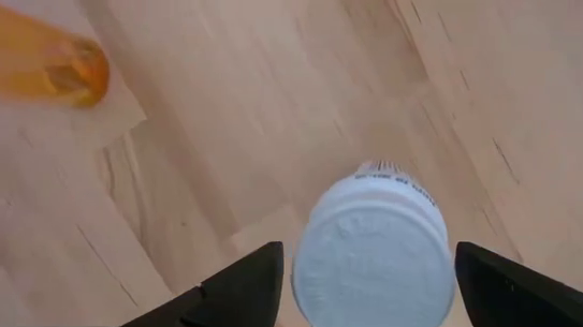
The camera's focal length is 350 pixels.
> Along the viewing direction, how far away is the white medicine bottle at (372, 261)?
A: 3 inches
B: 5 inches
A
